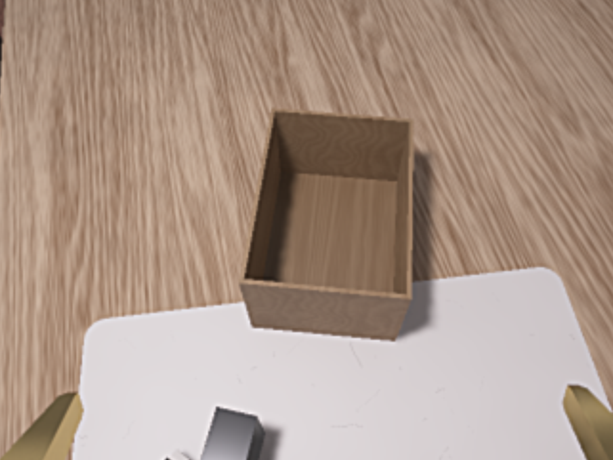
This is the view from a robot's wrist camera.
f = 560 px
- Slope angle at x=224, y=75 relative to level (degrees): 0
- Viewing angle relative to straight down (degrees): 28
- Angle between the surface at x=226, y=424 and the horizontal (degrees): 0
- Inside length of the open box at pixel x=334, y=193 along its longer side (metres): 0.155
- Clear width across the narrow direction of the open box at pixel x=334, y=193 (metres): 0.115
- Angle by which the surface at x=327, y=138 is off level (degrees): 90
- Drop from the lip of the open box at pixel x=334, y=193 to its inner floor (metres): 0.092
